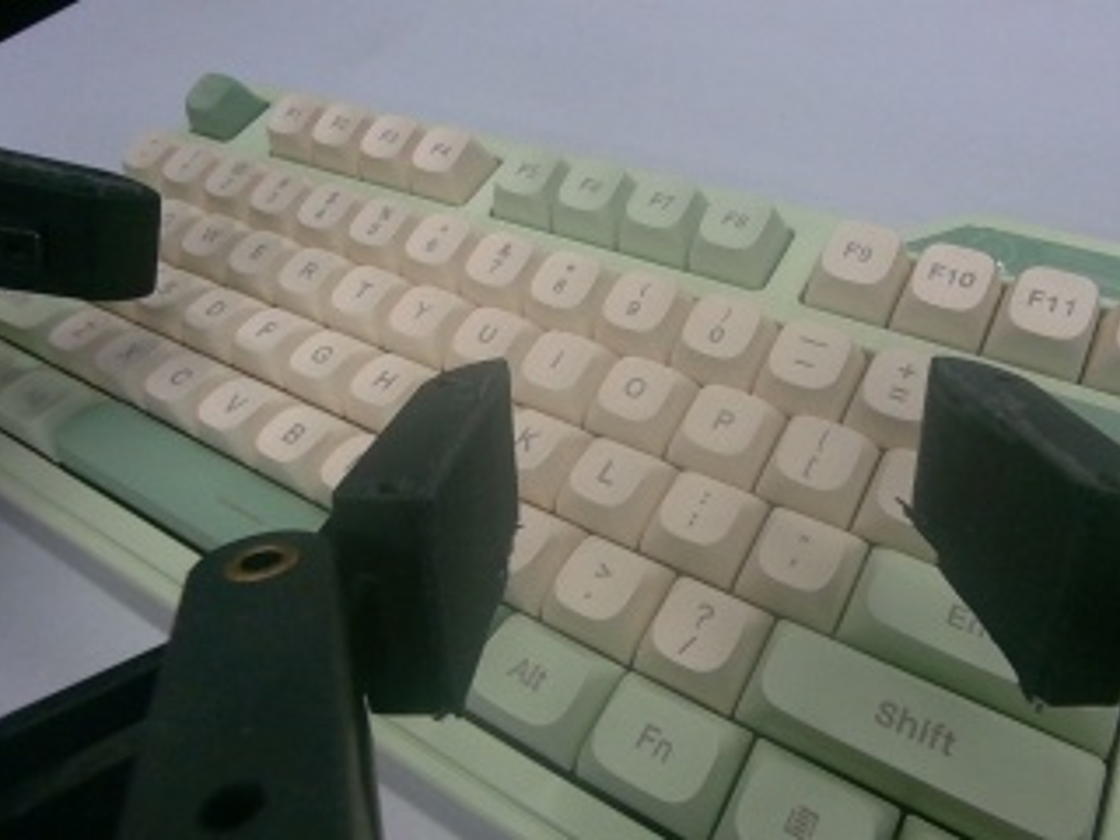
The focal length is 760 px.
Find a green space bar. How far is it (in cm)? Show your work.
Position in the image: (187, 488)
Edges: (162, 528), (206, 448)
Span in pixels = √((206 − 162)² + (528 − 448)²) = 91 px
Actual span ≈ 1.8 cm
Distance from the camera = focal length × actual span ÷ span in pixels = 760 × 1.8 ÷ 91 = 15.0 cm
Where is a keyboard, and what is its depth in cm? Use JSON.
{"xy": [743, 680], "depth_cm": 11.9}
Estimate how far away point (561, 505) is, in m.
0.142
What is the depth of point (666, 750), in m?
0.112
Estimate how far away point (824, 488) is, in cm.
13.3
